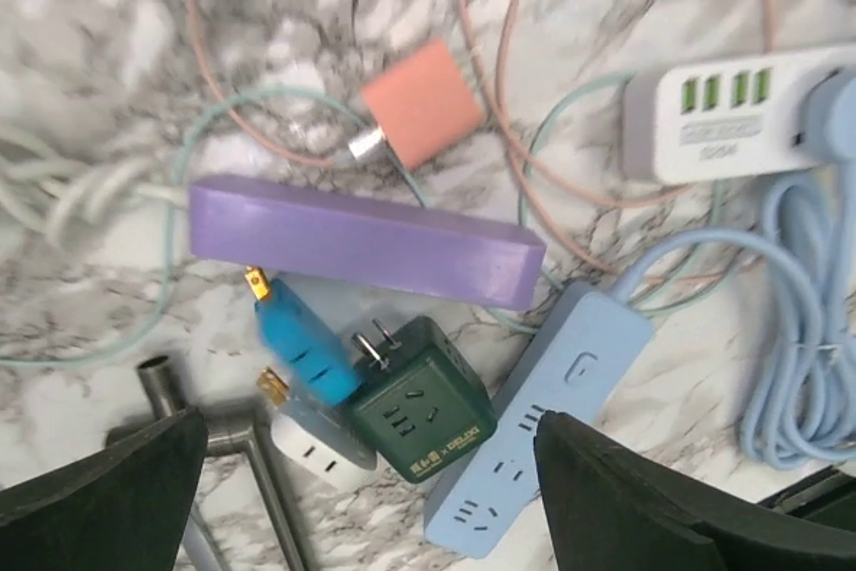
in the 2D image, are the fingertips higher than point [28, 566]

Yes.

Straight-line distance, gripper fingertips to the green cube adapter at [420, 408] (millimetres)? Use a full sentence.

The Euclidean distance from the gripper fingertips to the green cube adapter at [420, 408] is 121 mm.

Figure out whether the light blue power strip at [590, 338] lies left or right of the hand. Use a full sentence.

Relative to the end effector, the light blue power strip at [590, 338] falls on the right.

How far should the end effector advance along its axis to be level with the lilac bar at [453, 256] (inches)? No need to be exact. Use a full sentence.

Moving straight along its axis, the tool tip reaches the level of the lilac bar at [453, 256] after 4 in.

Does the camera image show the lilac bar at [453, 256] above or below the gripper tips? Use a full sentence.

The lilac bar at [453, 256] appears above the gripper tips in the camera image.

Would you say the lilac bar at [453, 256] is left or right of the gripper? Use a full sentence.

In the photo, the lilac bar at [453, 256] is found to the right of the gripper.

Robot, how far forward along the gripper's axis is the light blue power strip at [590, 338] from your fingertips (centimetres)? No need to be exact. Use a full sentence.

The approach-axis offset between the TCP and the light blue power strip at [590, 338] is 11 cm.

